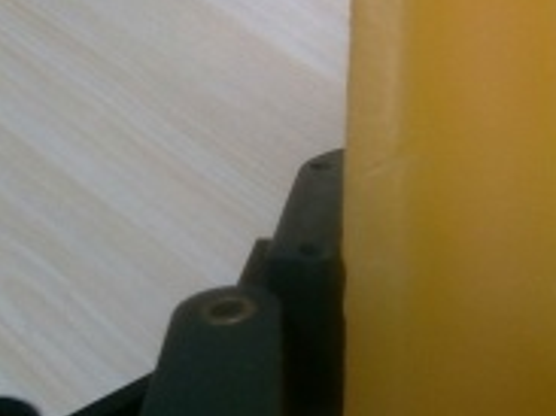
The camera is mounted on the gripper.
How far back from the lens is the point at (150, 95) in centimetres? 25.1
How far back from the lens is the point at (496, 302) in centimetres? 6.7
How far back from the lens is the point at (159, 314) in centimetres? 24.0
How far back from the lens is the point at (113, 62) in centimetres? 25.7
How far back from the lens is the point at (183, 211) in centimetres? 24.2
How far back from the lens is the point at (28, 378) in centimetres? 25.1
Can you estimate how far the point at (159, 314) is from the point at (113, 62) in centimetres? 9.4
